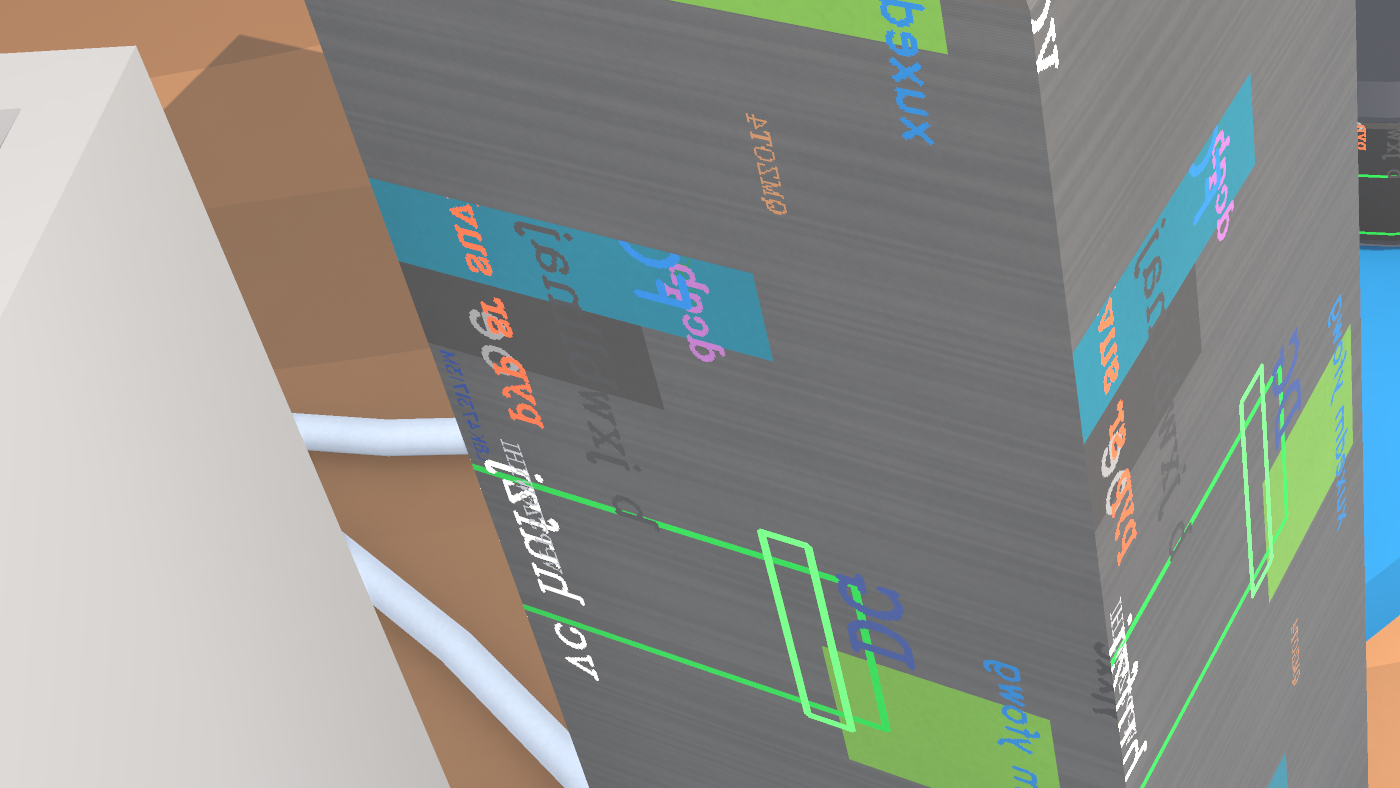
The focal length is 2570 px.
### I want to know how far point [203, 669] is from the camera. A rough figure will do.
Looks like 11 in.

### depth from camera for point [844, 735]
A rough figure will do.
Roughly 11 in from the viewpoint.

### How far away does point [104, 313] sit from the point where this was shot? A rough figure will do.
Point [104, 313] sits about 10 in away.

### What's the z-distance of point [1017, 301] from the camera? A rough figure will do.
9 in, roughly.

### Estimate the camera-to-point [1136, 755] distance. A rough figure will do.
10 in from the camera.

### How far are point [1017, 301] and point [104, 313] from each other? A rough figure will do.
Around 4 in, point to point.

